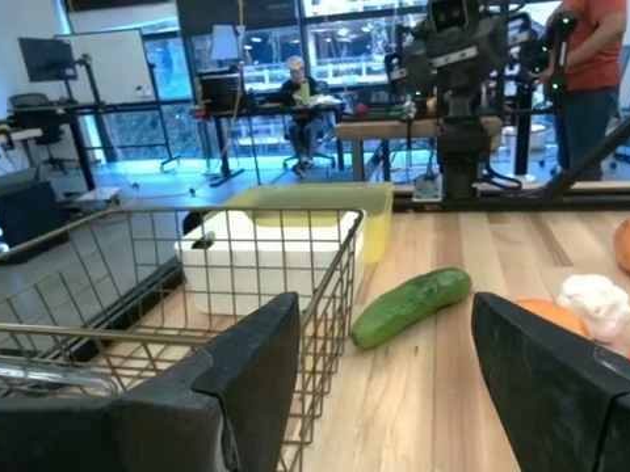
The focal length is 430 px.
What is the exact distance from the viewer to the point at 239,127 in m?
4.096

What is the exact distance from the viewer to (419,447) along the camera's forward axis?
10.99 inches

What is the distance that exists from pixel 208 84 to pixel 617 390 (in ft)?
12.889

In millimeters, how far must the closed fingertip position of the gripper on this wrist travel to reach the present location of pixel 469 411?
244

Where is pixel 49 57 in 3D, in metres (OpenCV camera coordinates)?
(-1.971, -1.335, 3.304)

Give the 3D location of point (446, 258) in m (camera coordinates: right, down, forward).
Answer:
(0.175, 0.030, 0.549)

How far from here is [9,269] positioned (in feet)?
10.396

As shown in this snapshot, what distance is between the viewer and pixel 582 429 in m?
0.061

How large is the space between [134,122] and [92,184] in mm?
919

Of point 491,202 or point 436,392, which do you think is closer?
point 436,392

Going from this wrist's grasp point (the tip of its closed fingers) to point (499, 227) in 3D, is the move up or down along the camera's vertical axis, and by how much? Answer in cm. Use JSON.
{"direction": "up", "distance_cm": 3.3}

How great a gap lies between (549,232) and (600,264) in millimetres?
112

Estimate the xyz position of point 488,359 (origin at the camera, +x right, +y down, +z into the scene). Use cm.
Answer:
(3.9, 2.8, 9.2)

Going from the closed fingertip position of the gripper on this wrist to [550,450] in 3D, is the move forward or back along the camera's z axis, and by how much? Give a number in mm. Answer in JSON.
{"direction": "back", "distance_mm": 39}

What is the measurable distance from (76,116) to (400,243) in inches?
150.19

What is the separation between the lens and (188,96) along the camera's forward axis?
4.341m

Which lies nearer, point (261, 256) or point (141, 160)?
point (261, 256)

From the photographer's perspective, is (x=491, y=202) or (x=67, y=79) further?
(x=67, y=79)

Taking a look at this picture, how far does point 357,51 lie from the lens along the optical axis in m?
3.851

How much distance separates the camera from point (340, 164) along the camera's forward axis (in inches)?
152.30

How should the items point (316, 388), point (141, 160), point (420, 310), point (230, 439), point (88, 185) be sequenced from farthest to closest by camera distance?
point (141, 160) → point (88, 185) → point (420, 310) → point (316, 388) → point (230, 439)

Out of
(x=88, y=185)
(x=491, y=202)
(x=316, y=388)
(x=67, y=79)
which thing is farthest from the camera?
(x=88, y=185)

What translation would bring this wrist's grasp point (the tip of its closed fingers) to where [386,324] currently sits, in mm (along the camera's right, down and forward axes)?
(48, 61, 279)

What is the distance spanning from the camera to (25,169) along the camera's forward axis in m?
3.722

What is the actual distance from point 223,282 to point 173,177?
410.0cm

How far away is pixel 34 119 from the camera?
335.9 cm

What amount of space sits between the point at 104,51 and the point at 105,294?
438.9cm
